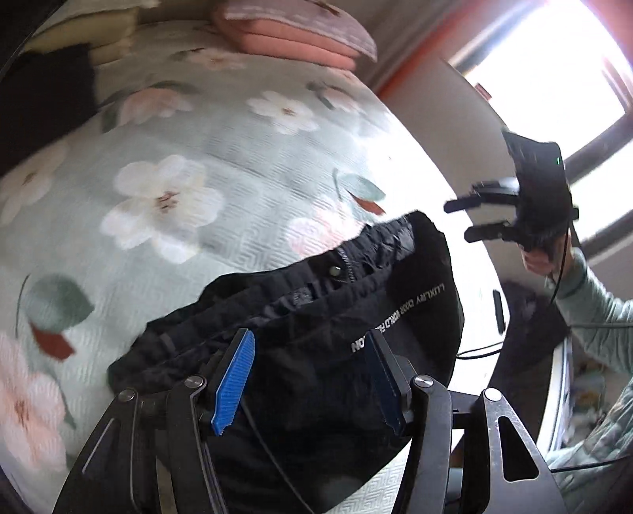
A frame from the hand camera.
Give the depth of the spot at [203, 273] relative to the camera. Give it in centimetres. about 30.8 cm
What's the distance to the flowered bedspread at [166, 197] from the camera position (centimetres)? about 31.6 cm
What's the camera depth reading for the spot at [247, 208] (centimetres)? about 37.6 cm
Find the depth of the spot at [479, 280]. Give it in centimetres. about 69.4 cm
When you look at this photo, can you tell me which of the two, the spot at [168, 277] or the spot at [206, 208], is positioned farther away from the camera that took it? the spot at [206, 208]
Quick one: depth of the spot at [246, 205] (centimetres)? about 37.7 cm
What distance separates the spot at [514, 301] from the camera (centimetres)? about 111.8 cm
